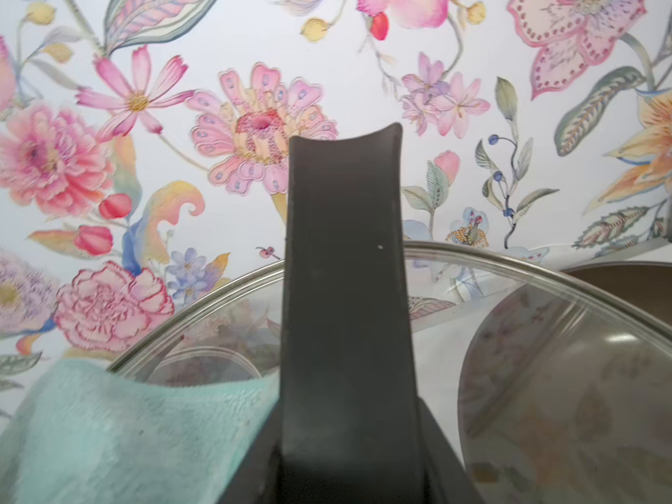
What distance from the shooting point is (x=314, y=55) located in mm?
318

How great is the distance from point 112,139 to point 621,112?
0.56 m

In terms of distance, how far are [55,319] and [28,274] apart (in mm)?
68

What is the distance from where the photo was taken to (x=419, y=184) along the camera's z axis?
0.41m

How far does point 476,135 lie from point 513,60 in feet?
0.25

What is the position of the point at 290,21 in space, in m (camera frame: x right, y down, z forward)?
(-0.042, -0.200, 0.301)

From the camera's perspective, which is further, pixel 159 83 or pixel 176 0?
pixel 159 83

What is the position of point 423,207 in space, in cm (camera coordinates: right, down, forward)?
(11.3, -5.5, 42.2)

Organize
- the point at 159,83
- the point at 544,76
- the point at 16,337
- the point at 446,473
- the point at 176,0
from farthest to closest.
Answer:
the point at 16,337, the point at 544,76, the point at 159,83, the point at 176,0, the point at 446,473

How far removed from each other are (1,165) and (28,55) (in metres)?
0.11

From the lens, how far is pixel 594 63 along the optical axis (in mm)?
338

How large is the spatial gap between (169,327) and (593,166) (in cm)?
49.0

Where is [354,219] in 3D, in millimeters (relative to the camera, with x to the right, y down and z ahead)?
(5, -8, 87)

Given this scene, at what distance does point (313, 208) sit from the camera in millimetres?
89

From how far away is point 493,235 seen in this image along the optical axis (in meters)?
0.46

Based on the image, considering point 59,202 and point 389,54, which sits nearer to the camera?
point 389,54

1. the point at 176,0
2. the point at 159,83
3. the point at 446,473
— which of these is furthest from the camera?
the point at 159,83

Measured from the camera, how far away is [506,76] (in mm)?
340

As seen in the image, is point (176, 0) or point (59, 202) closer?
point (176, 0)

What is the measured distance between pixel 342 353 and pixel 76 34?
0.37 metres

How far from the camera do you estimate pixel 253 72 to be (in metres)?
0.32

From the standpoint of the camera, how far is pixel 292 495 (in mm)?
69

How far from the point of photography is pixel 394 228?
3.33 inches
